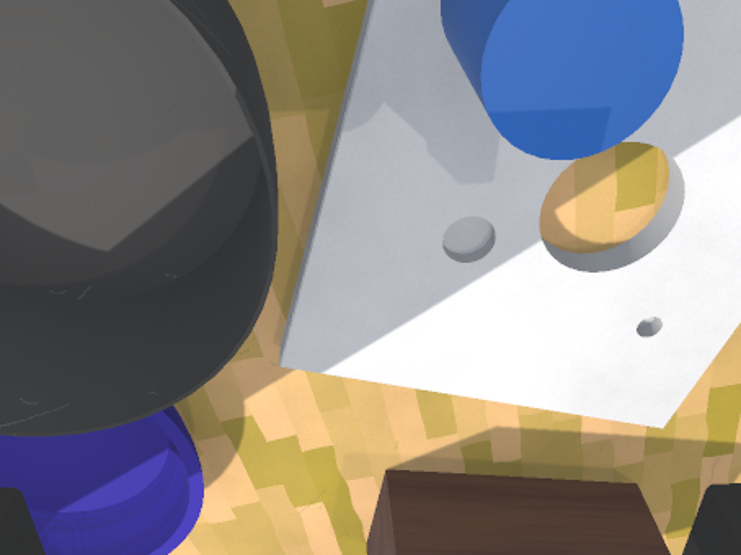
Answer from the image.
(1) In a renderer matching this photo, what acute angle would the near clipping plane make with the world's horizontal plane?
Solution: 33°
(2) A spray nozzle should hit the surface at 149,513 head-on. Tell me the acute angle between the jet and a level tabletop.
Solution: 27°
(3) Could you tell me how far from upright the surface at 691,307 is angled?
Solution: 90°
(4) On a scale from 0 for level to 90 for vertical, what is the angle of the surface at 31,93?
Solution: 0°
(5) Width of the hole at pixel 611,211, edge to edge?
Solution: 4 cm
